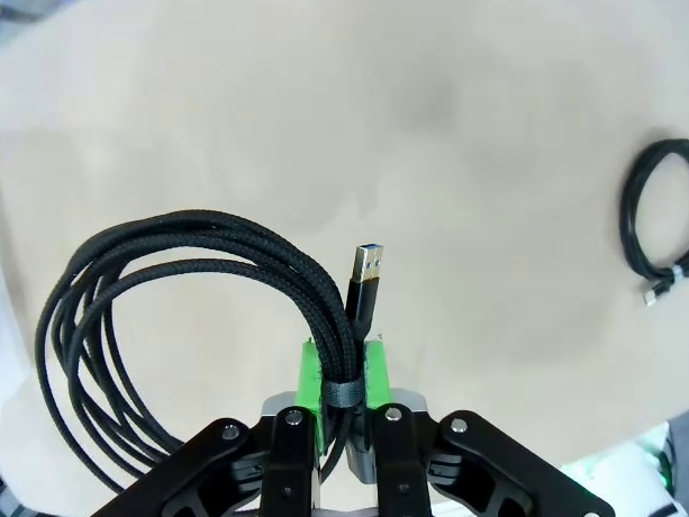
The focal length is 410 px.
(1) The surface at (x=531, y=229) is how far from the camera, in cm?
Solution: The depth is 32.4 centimeters.
(2) Is the surface at (x=29, y=169) set back farther from the camera than the surface at (x=311, y=271)? Reply YES or NO.
Solution: YES
(3) Give an estimate of the distance between the surface at (x=114, y=159) and the surface at (x=603, y=128). In cm, please.
Solution: Close to 43.2 centimeters.
(4) I'd like to know the distance between the surface at (x=446, y=183) and the surface at (x=292, y=206). In cm, please.
Solution: Somewhere around 12.4 centimeters.
